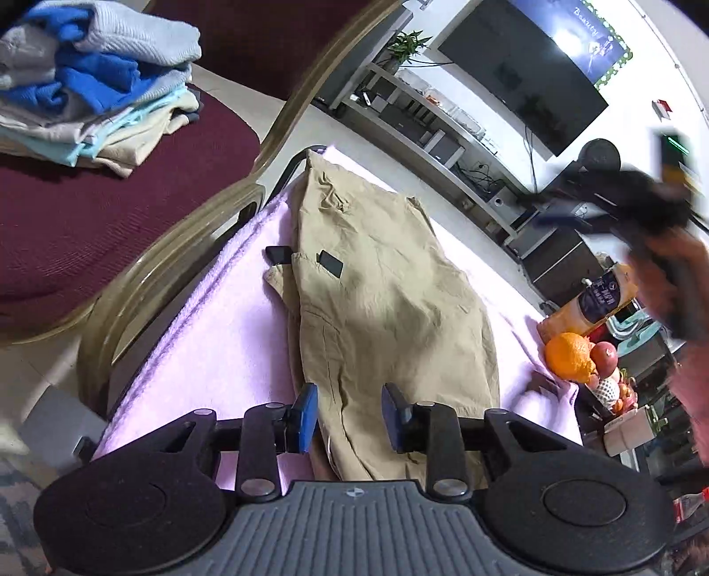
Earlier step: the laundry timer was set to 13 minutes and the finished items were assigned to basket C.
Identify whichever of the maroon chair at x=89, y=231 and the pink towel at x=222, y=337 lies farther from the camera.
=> pink towel
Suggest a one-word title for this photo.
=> Laundry
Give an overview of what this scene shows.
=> A black gripper faces a khaki garment spread on a pale pinkish-purple cloth, with a stack of folded clothes on a chair to the left. Fruit and an orange bottle sit to the right, where a hand holds a blurry dark device. Behind them are a wall-mounted screen and a shelf of electronics.
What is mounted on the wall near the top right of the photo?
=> A flat-screen TV
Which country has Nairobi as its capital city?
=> Nairobi is the capital of Kenya.
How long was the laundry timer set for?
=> The laundry timer was set for 13 minutes.
